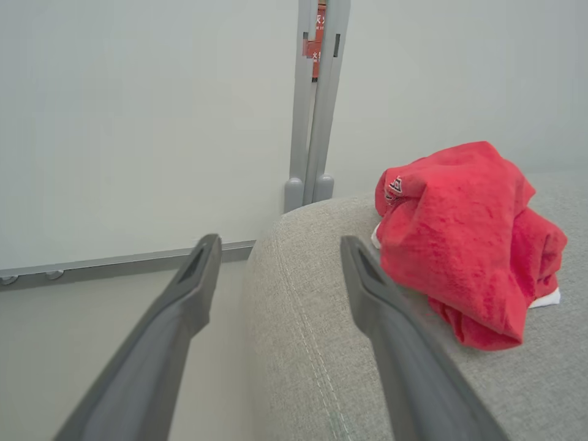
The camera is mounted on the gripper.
Input: How far away does the surface at 371,73 sit from the point where this was shot, in cm?
Output: around 54.6 centimetres
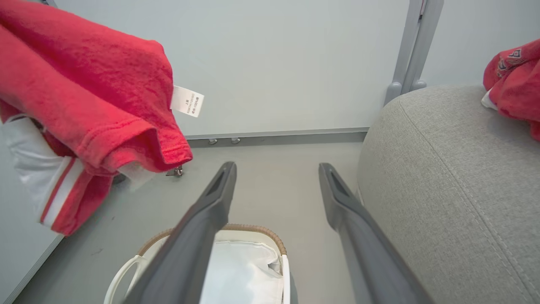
Input: How far away does the surface at 345,288 sit from the point where this was shot, in cm?
Output: around 43.2 centimetres
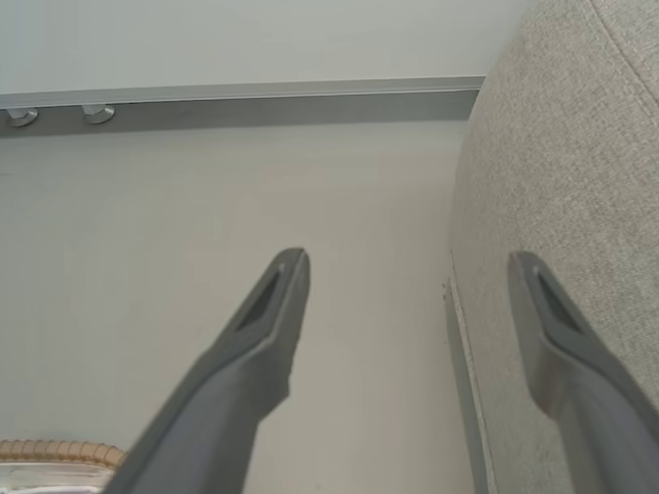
Input: How far away does the surface at 569,116 sit from the point where this was shot, in cm?
Output: around 19.1 centimetres
